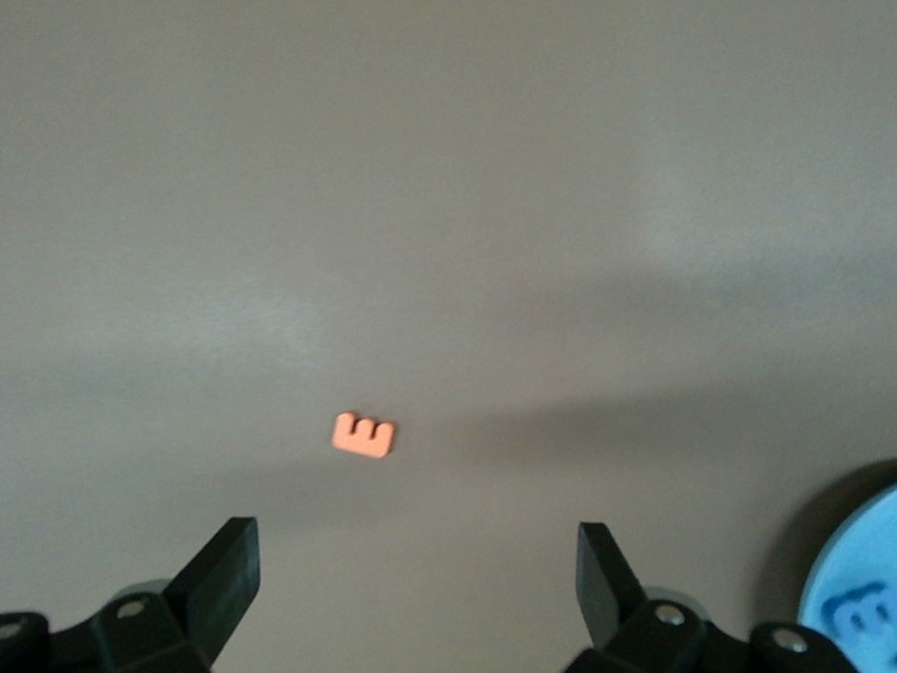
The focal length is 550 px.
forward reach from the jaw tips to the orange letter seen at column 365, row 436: 14.4 cm
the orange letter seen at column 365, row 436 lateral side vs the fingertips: left
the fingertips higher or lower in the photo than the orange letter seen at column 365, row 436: lower
